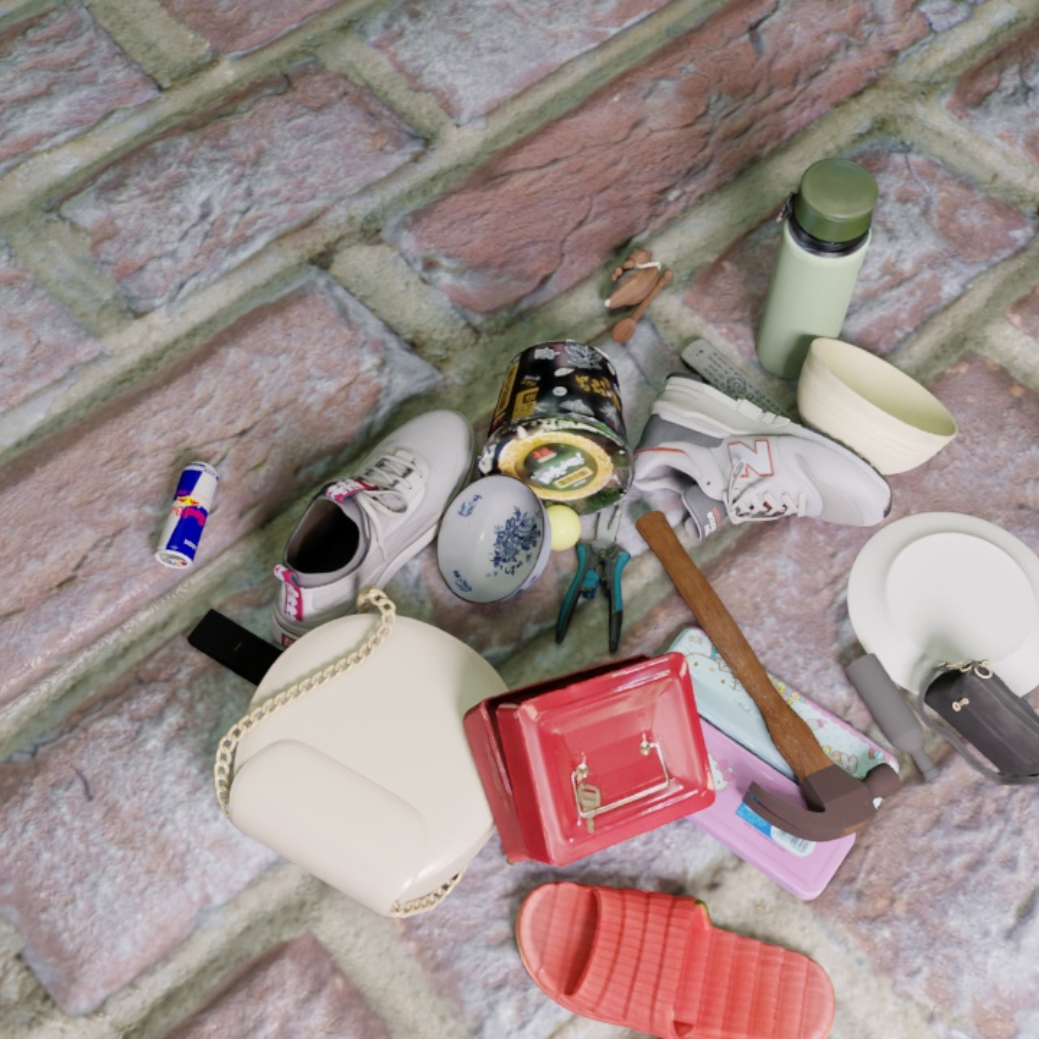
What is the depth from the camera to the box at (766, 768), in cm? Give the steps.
Opposite edges: (687, 628), (891, 763)
Physical size across the view ≈ 20.0 cm
Size in the image = √((891 − 687)² + (763 − 628)²) = 245 px
Focal length ≈ 1320 px
Depth = focal length × physical size ÷ size in the image = 1320 × 20.0 ÷ 245 = 107.8 cm
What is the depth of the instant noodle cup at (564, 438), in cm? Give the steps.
Opposite edges: (571, 339), (573, 510)
Physical size across the view ≈ 15.1 cm
Size in the image = √((573 − 571)² + (510 − 339)²) = 171 px
Depth = focal length × physical size ÷ size in the image = 1320 × 15.1 ÷ 171 = 116.6 cm
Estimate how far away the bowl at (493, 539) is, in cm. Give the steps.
Opposite edges: (495, 474), (495, 602)
Physical size across the view ≈ 11.0 cm
Size in the image = 602 − 474 = 128 px
Depth = focal length × physical size ÷ size in the image = 1320 × 11.0 ÷ 128 = 113.4 cm
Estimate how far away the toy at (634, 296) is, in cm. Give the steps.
Opposite edges: (662, 263), (611, 338)
Physical size across the view ≈ 8.9 cm
Size in the image = √((662 − 611)² + (338 − 263)²) = 91 px
Depth = focal length × physical size ÷ size in the image = 1320 × 8.9 ÷ 91 = 129.1 cm
